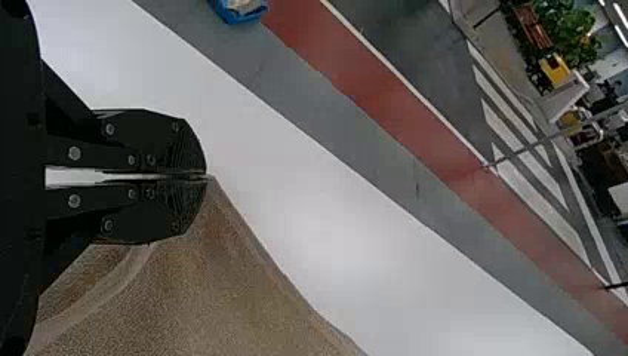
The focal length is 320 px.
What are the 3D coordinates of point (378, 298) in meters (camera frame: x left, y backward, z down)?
(-0.069, -0.346, 0.132)

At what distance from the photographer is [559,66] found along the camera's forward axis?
7357 mm

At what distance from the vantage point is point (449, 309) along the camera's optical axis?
41.7cm

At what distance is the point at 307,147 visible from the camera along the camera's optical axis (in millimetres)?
379

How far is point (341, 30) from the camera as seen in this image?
8.236 feet

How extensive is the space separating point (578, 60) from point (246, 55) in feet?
32.512

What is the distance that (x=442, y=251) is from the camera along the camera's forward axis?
1.531 feet

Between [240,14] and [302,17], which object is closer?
[240,14]

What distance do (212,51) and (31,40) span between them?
152.9cm

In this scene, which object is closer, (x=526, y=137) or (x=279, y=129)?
(x=279, y=129)

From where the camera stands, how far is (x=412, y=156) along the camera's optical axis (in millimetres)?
2329

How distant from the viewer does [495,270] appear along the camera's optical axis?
7.845 ft

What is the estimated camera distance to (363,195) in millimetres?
408

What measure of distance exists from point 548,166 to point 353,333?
633.8 centimetres

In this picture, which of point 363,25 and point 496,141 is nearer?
point 363,25

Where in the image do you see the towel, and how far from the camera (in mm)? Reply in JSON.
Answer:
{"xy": [222, 282], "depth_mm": 249}

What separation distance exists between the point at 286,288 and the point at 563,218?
5.469m

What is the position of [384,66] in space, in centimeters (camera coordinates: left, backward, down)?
(-60.2, -274.9, -94.9)
